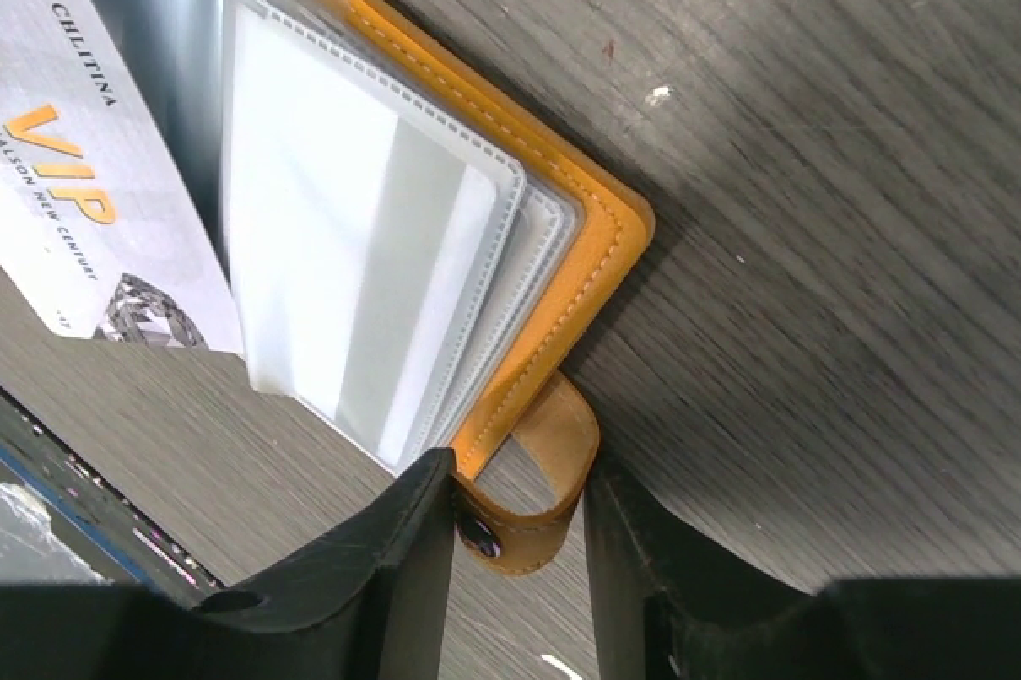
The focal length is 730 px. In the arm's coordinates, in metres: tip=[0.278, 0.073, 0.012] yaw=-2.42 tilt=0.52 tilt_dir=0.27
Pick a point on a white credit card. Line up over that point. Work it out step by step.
White credit card: pixel (46, 161)
Where the gripper would land: (516, 465)
Gap right in the picture ≈ -0.094 m
Gap up in the picture ≈ 0.054 m
Picture right, in the arm's axes = (cos(yaw), sin(yaw)) = (cos(-2.42), sin(-2.42)) = (-0.751, -0.661)
Picture up, in the arm's axes = (-sin(yaw), cos(yaw)) = (0.661, -0.751)
Move = gap right × picture right + gap up × picture up = -0.094 × (-0.751, -0.661) + 0.054 × (0.661, -0.751) = (0.106, 0.022) m
Target = tip + move = (0.278, 0.073) + (0.106, 0.022) = (0.384, 0.095) m
Length of the move = √(0.106² + 0.022²) = 0.108 m
Already lined up (within 0.02 m)? 0.108 ≥ 0.02, so no
